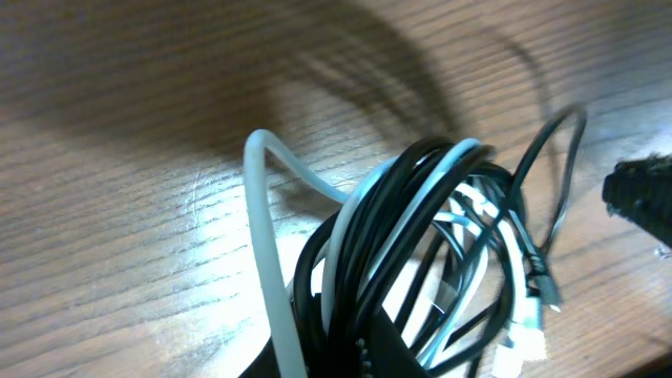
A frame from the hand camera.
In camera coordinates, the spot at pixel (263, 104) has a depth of 13cm.
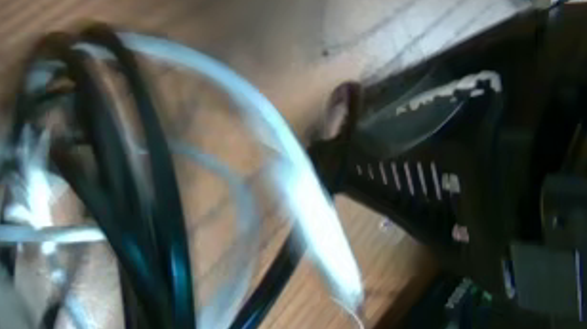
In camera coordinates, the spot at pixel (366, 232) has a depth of 35cm.
